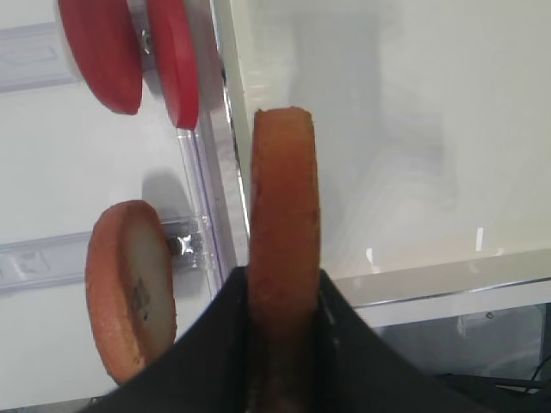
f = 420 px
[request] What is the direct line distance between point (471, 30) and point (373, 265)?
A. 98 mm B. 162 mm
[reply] B.
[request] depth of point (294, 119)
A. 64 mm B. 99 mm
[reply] B.
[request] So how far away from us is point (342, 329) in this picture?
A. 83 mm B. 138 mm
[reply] A.
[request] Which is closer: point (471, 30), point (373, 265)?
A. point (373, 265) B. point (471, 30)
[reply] B.
